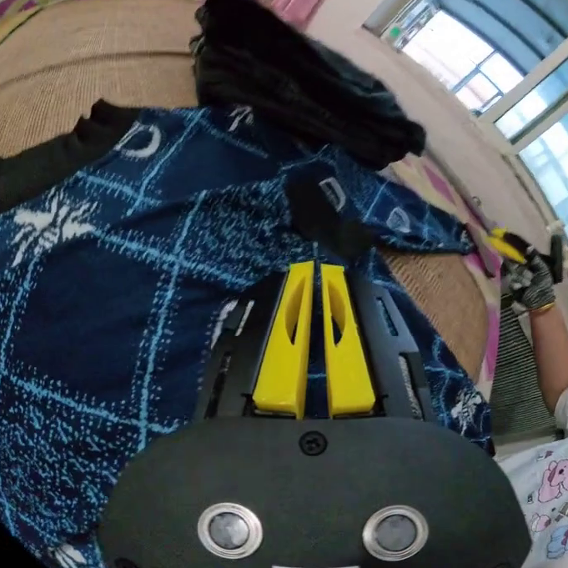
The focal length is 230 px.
> Find the depth of the spot at [141, 329]. In centimeters, please. Leave out the unit.
13
> Depth estimate for the spot at [227, 127], please. In centimeters, please. Leave out the unit.
22
> What distance is the spot at [408, 220] from the camera at? In centimeters, please. Leave out the unit.
35
> At what distance from the camera does the spot at [304, 92] appear? In centimeters, please. Leave out the unit.
23
> Compute the norm of the vector from the spot at [197, 185] to the spot at [144, 398]. In centimeters, please. Leave out the unit.
16
> Who's farther from the camera here, the spot at [197, 185] or the spot at [144, 398]?
spot at [197, 185]
> What's the distance to the spot at [319, 98] from the camera position? In centimeters, please. Leave out the unit.
24
> What's the spatial distance between the spot at [408, 220] and the spot at [304, 92]? In centimeters, please. Leave out the unit.
26
